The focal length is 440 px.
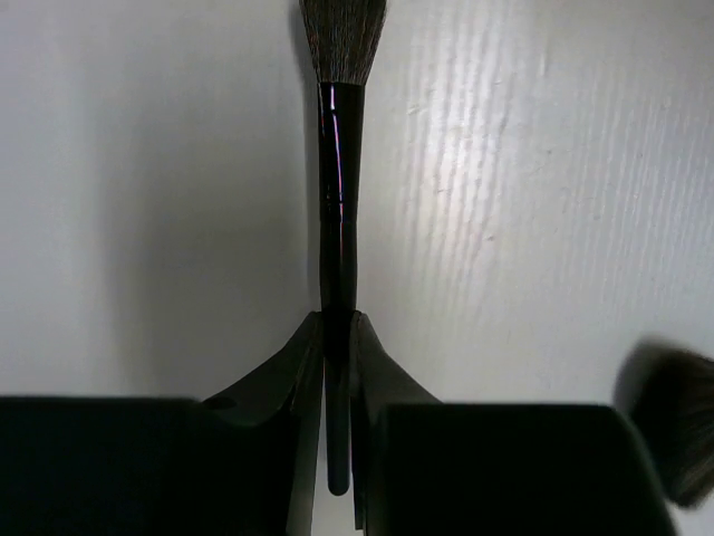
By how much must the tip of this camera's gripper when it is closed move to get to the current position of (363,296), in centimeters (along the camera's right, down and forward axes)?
(0.8, -0.9, 1.0)

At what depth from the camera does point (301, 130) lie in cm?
14.5

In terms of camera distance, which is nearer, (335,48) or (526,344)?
(335,48)

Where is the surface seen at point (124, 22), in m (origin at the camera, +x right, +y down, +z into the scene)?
(-0.073, -0.078, 0.135)

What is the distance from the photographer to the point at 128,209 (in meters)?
0.149

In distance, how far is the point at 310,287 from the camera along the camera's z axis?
158 mm

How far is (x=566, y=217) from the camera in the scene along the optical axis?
0.156m

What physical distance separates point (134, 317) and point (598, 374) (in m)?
0.179

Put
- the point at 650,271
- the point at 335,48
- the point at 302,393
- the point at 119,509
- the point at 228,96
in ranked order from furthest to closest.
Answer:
the point at 650,271, the point at 228,96, the point at 335,48, the point at 302,393, the point at 119,509

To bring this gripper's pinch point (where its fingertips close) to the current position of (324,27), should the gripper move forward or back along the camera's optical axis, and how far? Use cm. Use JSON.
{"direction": "back", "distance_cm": 3.2}

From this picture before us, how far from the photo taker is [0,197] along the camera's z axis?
0.146 metres

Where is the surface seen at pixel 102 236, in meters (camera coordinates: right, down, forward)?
(-0.089, -0.013, 0.150)

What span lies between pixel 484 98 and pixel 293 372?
110mm

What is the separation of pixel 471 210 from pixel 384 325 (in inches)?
2.05

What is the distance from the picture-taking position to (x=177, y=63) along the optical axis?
0.453ft

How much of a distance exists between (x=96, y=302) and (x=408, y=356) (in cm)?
11.6

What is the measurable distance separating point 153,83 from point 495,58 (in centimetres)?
11.1

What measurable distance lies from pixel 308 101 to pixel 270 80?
14 millimetres

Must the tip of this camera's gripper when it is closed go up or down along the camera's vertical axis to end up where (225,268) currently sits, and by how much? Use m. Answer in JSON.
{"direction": "up", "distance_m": 0.019}

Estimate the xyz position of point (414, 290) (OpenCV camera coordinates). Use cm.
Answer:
(2.1, 0.6, 16.0)

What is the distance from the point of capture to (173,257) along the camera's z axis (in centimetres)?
15.3

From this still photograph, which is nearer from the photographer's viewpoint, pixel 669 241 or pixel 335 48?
pixel 335 48

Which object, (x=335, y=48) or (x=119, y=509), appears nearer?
(x=119, y=509)

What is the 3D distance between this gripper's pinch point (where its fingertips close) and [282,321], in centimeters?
2.4

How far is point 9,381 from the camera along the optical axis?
16.2 cm

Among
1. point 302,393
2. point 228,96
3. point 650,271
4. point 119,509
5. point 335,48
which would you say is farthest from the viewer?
point 650,271

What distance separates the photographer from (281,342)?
0.163 meters
